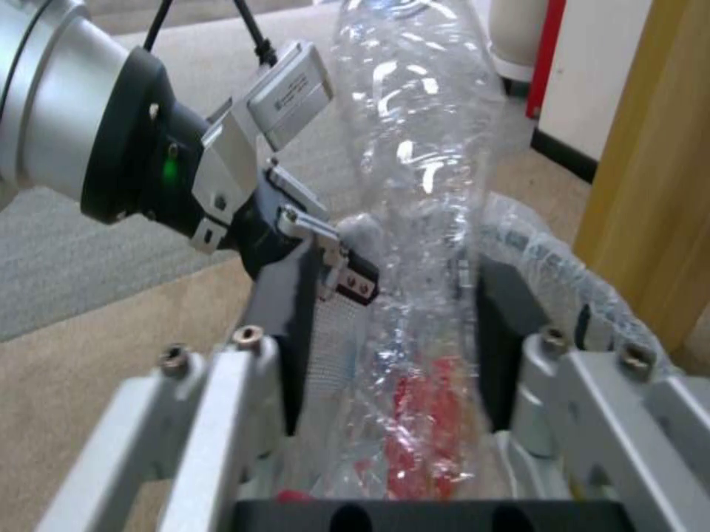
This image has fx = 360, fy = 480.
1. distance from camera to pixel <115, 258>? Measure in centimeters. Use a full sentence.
Pixel <115, 258> is at a depth of 81.0 cm.
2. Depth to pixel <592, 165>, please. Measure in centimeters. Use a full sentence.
From where the picture was taken, pixel <592, 165> is about 97.6 cm away.
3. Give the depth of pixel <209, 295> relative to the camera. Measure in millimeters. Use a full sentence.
The estimated depth of pixel <209, 295> from the camera is 712 mm.
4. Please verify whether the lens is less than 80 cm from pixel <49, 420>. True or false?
true
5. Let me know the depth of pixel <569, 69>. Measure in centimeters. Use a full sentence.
Pixel <569, 69> lies at roughly 98.2 cm from the camera.
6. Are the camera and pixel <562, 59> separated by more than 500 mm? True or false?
true
